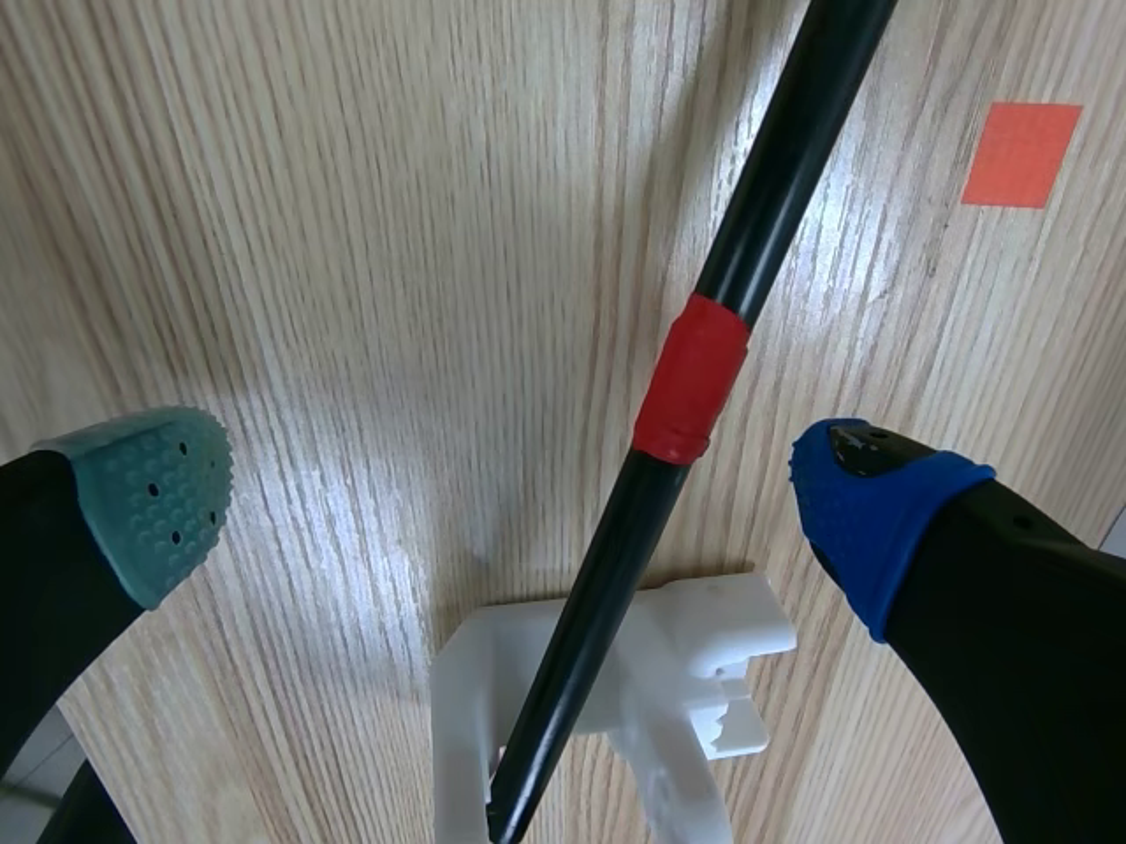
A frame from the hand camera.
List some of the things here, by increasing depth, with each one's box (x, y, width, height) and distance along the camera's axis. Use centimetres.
- black rod: [487, 0, 409, 844]; 9.7 cm
- red square sticker: [962, 102, 120, 105]; 13.1 cm
- white plastic holder: [431, 573, 366, 271]; 15.0 cm

